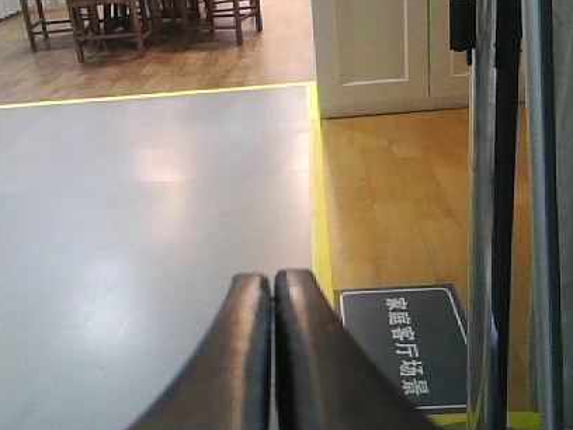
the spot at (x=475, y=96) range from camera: 0.90m.
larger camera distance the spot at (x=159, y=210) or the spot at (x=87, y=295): The spot at (x=159, y=210).
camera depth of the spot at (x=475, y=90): 0.90m.
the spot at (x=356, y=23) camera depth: 2.70m.
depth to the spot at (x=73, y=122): 3.07m.
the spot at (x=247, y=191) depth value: 2.27m.
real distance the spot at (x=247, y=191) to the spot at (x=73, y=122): 1.20m.
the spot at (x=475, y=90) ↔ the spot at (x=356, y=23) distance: 1.90m.
